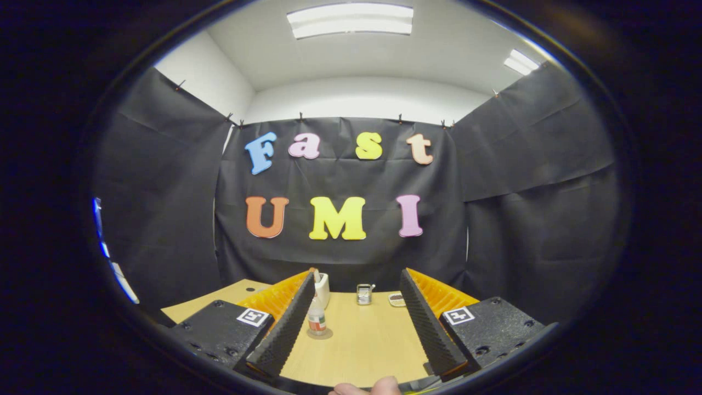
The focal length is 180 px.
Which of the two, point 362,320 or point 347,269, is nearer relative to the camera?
point 362,320

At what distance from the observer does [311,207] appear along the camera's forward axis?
3.617 ft

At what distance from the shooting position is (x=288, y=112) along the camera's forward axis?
1.853 m

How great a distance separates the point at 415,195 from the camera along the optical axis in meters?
1.109

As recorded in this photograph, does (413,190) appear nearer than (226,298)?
No

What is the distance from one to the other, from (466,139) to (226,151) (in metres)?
1.951

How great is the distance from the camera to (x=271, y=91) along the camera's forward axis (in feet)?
6.700

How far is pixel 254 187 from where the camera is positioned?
1.153m

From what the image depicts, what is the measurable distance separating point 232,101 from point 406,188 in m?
2.644

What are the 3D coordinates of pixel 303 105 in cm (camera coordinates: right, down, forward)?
(-65.6, -141.6, 186.2)

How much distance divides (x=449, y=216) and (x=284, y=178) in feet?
3.768

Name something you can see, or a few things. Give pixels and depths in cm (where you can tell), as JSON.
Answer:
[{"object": "white cup", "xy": [323, 289], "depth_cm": 68.5}, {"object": "wooden table", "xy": [367, 340]}, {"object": "small shallow dish", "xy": [396, 300], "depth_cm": 73.9}, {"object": "round brown coaster", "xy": [320, 333], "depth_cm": 46.5}, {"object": "small metallic container", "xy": [363, 294], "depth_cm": 74.8}]

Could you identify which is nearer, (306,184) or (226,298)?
(226,298)

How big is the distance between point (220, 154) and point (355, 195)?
1.221m

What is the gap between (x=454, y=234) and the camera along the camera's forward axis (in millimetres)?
1036

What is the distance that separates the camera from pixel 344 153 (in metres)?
1.216

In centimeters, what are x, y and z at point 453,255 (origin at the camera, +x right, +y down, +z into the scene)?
(63.1, 38.0, 100.2)

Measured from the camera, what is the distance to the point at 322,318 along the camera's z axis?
478 millimetres
